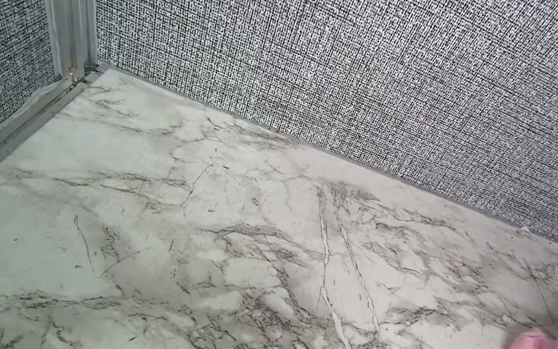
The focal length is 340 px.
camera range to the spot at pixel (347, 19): 46.8 cm
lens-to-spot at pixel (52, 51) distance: 51.6 cm
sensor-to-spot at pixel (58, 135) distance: 40.7 cm
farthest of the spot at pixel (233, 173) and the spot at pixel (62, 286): The spot at pixel (233, 173)
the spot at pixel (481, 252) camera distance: 50.0 cm
